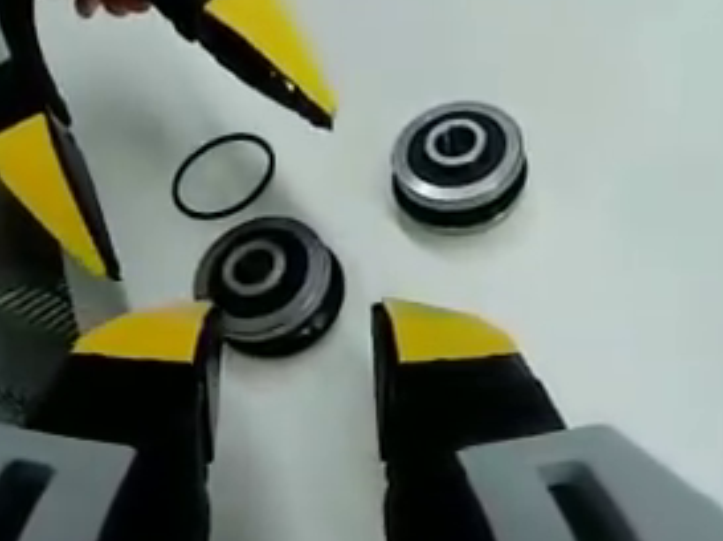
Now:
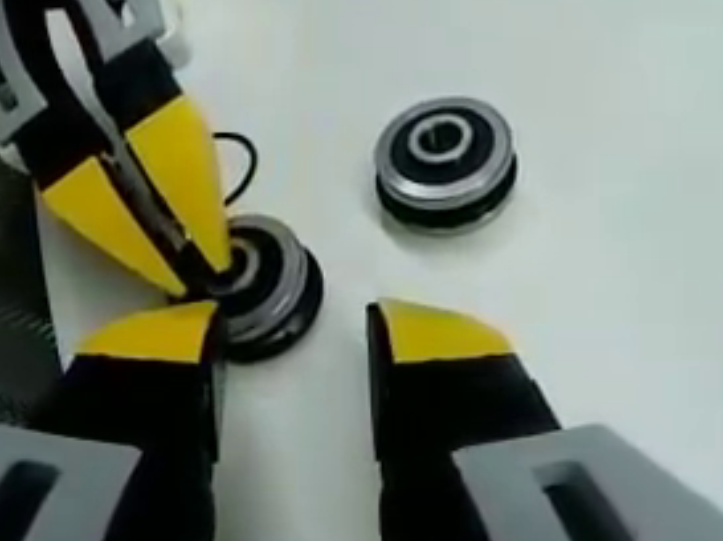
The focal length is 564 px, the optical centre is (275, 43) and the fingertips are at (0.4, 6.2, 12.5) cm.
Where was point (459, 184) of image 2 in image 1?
[473, 186]
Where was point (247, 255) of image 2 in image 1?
[273, 256]
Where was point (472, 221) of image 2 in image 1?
[485, 221]
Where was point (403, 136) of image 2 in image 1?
[420, 139]
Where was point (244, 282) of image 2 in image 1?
[272, 281]
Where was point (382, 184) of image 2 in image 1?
[399, 185]
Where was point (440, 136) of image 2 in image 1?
[455, 139]
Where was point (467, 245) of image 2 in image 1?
[480, 244]
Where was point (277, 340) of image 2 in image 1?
[303, 336]
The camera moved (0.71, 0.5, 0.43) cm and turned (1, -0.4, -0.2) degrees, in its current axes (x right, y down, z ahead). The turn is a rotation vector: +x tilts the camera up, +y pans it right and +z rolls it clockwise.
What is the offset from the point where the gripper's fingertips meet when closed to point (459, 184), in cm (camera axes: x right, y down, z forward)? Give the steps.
Same point in image 1: (473, 186)
Lens distortion: too large to triangulate
Depth by eye ≈ 14.5 cm
Right of the camera ≈ 5.0 cm
Down from the camera ≈ 3.8 cm
From the fingertips = (right, down, depth) − fingertips = (5.0, 3.8, 14.5) − (0.4, 6.2, 12.5) = (4.6, -2.4, 2.0) cm
Between the fingers? no
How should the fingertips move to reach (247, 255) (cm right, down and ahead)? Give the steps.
Same point in image 1: (273, 256)
Lens distortion: small
Corrected for the turn = (273, 256) rotated by (-1, 0.4, 0.2) degrees = (276, 267)
Parallax in x = 276 − 247 = 29 px
Pixels from centre = 276 − 275 = 1 px
Depth = (focal length × move right − pixels from centre × move ahead) ÷ parallax = (564 × 0.71 − 1 × 0.43) ÷ 29 = (400.44 − 0.43) ÷ 29 = 400.01 ÷ 29 = 13.8 cm
Right of the camera ≈ -0.7 cm
Down from the camera ≈ 5.5 cm
From the fingertips = (right, down, depth) − fingertips = (-0.7, 5.5, 13.8) − (0.4, 6.2, 12.5) = (-1.1, -0.7, 1.3) cm
Between the fingers? maybe
